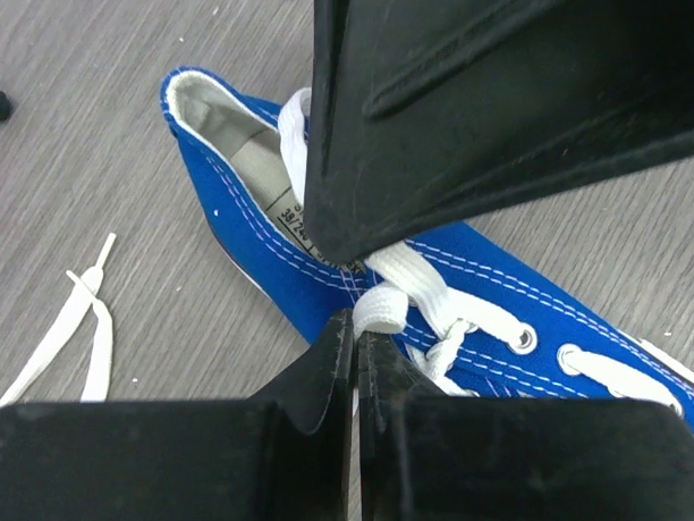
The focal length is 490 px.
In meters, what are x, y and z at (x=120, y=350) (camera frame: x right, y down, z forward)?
(-0.101, 0.040, 0.223)

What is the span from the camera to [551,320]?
14.5 cm

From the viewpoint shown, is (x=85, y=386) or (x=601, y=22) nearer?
(x=601, y=22)

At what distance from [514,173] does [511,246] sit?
13.2 cm

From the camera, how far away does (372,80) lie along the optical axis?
0.080 meters

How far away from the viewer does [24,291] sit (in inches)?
9.28

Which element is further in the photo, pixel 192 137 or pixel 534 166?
pixel 192 137

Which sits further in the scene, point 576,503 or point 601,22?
point 601,22

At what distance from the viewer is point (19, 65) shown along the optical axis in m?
0.257

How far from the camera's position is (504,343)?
14.4 cm

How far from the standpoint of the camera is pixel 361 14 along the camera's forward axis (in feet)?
0.249

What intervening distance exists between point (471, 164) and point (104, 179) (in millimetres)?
209

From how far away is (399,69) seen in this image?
0.254 feet

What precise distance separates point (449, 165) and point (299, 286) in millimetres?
87

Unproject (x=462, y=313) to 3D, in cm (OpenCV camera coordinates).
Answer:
(3.4, 1.6, 14.5)

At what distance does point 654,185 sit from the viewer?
0.640ft

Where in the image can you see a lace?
[387,307]

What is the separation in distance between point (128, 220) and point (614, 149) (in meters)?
0.218
